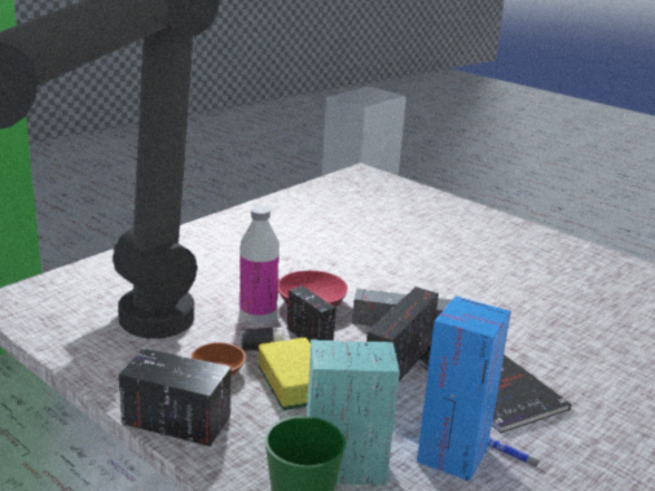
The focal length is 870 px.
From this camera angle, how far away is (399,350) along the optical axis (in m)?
1.201

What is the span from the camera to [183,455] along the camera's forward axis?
1.061m

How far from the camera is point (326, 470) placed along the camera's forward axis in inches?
35.90

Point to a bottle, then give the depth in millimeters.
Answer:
(259, 268), 1318 millimeters

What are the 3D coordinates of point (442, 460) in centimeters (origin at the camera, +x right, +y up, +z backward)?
(13.9, -26.1, -106.2)

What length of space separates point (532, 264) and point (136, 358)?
0.802 meters

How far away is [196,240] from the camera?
1.622 m

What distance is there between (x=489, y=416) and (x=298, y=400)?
25.3 cm

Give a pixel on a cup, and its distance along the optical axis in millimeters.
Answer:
(303, 483), 912 millimeters

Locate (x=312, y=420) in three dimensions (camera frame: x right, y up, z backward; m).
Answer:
(-0.017, -0.198, -0.976)

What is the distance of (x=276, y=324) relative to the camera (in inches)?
53.58

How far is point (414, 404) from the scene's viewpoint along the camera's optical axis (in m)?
1.191

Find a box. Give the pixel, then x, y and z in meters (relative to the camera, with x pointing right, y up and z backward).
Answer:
[356, 403], at (0.033, -0.179, -0.985)

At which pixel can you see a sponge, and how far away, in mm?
(286,371), 1177 mm

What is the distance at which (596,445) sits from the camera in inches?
44.81

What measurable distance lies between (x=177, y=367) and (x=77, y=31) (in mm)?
429

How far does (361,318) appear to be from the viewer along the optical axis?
53.91 inches

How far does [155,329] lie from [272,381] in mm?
218
